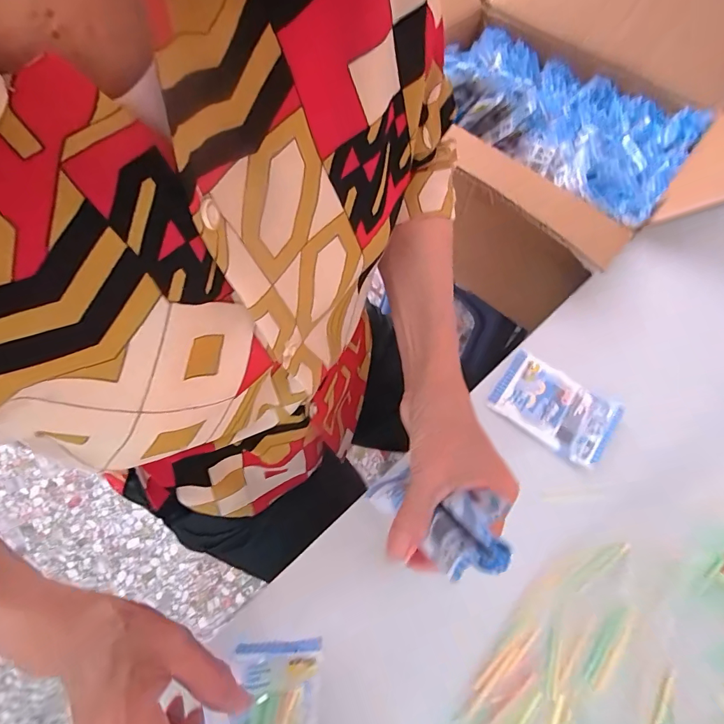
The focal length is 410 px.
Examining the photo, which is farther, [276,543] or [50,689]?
[50,689]

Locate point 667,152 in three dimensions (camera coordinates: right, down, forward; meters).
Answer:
(0.410, -0.281, 0.553)

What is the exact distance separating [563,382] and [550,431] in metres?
0.054

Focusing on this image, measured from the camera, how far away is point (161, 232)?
18.0cm

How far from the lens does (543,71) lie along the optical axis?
25.25 inches

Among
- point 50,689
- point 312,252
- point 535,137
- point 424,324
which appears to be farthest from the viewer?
point 50,689

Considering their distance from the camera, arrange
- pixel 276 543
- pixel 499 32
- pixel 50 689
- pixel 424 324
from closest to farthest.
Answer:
1. pixel 424 324
2. pixel 276 543
3. pixel 499 32
4. pixel 50 689

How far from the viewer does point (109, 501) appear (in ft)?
3.326

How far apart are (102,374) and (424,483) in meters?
0.185

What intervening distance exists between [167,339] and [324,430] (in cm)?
22.8

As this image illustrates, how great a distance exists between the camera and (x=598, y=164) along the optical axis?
499 millimetres

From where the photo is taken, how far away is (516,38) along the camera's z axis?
647 millimetres

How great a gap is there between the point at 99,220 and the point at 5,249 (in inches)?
1.31

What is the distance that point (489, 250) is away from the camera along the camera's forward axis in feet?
1.922

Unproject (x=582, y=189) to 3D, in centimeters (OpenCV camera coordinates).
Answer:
(25.8, -20.1, 48.1)

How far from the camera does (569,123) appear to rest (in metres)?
0.572

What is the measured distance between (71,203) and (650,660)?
0.452 metres

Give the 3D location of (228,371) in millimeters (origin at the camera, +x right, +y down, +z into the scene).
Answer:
(-76, 5, 234)

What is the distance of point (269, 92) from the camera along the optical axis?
0.186m

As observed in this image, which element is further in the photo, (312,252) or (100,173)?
(312,252)

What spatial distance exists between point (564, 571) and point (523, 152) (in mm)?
501

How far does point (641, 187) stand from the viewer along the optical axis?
496mm

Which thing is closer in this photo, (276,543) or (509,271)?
(276,543)
